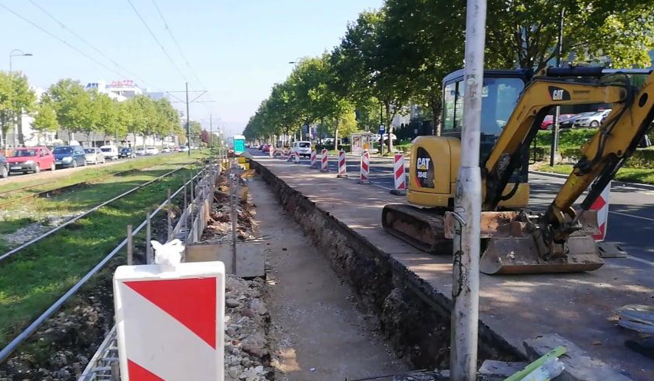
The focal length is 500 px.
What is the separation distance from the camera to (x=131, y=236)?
12.9ft

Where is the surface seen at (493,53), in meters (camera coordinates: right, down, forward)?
(7.86, -6.46, 23.74)

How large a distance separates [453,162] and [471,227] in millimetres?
4573

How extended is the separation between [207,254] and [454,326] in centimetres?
601

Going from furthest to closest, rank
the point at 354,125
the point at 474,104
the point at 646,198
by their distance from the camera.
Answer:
the point at 354,125
the point at 646,198
the point at 474,104

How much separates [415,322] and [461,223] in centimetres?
330

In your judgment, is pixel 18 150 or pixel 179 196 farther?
pixel 18 150

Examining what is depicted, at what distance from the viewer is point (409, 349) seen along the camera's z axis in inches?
239

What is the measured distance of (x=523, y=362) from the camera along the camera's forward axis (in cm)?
393

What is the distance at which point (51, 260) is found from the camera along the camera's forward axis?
8844 millimetres

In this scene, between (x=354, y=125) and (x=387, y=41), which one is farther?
(x=354, y=125)

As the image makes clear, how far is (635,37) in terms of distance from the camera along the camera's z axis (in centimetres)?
2066

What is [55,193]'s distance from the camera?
18.1 metres

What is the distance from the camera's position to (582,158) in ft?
19.1

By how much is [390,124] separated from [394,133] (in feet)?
87.2

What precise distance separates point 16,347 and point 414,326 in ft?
14.4

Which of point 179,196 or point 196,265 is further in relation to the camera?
point 179,196

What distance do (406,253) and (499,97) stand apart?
2750 mm

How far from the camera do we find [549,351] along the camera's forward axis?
3.57m

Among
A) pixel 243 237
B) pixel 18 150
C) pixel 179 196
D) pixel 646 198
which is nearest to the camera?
pixel 243 237

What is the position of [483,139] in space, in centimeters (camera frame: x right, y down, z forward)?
(236, -77, 760)

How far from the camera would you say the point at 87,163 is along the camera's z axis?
41638 mm

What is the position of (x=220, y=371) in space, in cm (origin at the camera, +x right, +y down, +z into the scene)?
(-52, 88, 245)
